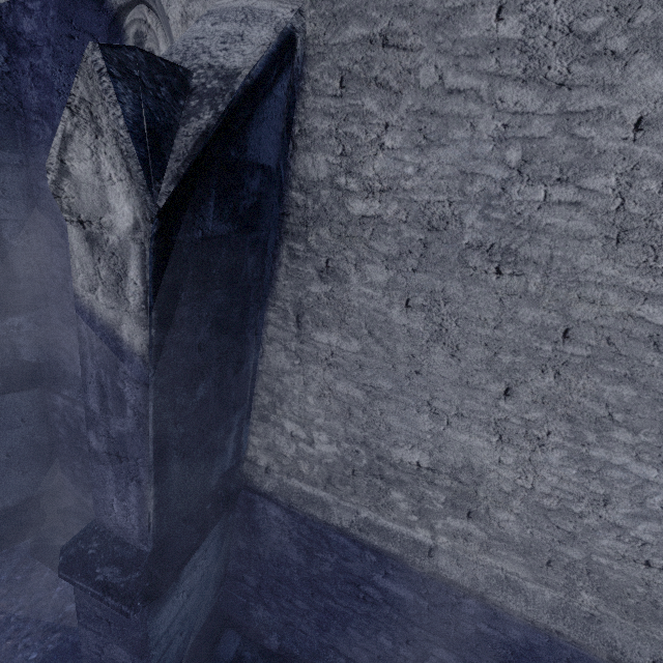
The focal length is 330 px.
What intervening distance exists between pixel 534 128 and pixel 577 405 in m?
1.70

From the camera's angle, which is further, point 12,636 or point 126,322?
point 12,636

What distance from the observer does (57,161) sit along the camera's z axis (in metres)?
1.47

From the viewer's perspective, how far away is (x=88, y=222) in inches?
61.9

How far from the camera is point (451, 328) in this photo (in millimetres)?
2291

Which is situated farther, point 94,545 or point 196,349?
point 94,545

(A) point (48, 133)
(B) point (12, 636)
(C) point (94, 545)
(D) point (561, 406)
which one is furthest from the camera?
(B) point (12, 636)

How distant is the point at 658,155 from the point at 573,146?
384 mm

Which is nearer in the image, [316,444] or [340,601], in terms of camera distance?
[316,444]

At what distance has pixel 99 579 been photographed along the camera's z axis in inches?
88.6

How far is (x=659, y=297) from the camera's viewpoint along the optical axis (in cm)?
184

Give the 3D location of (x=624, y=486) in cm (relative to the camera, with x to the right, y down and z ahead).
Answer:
(194, 103, 220)

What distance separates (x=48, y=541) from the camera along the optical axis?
175 inches

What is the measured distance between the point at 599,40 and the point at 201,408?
3070mm

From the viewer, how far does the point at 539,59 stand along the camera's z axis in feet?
5.67

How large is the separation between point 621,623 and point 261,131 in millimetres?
4286

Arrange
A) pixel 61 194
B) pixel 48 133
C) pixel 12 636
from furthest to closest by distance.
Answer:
1. pixel 12 636
2. pixel 48 133
3. pixel 61 194

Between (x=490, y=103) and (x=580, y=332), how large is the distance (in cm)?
144

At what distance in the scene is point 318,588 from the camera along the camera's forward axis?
3.35 m

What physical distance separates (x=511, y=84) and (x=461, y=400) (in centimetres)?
194

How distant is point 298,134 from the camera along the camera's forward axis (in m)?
2.27

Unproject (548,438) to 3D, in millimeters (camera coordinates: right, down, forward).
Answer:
(1492, 737, 2279)

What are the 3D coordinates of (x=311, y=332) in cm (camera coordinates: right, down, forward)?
(-16, 0, 269)
